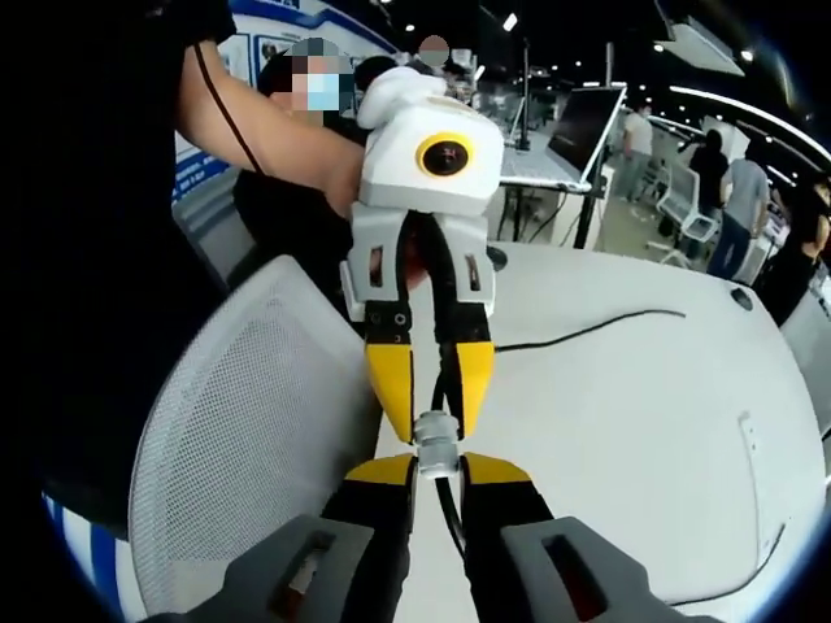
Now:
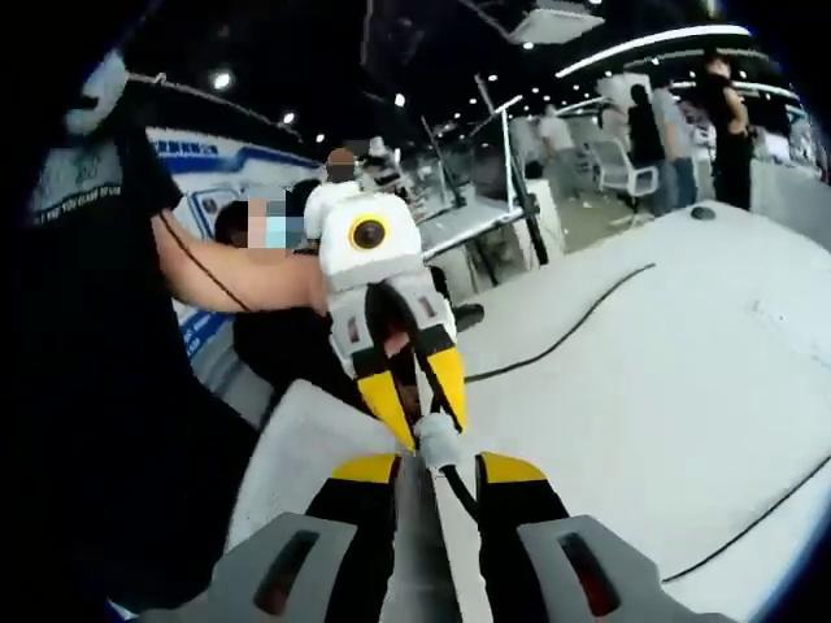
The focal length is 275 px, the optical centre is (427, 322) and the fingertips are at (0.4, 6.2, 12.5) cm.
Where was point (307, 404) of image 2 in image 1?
[284, 284]
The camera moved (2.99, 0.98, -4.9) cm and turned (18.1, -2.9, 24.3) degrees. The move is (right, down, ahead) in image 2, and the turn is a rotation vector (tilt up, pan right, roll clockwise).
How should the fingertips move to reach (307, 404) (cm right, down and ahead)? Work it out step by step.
Match in image 1: (284, 284)
Lens distortion: too large to triangulate
Depth: about 32.5 cm
Right of the camera: about -15.8 cm
Down from the camera: about 10.8 cm
From the fingertips = (right, down, depth) - fingertips = (-15.8, 10.8, 32.5) - (0.4, 6.2, 12.5) = (-16.2, 4.6, 20.0) cm
Between the fingers? no
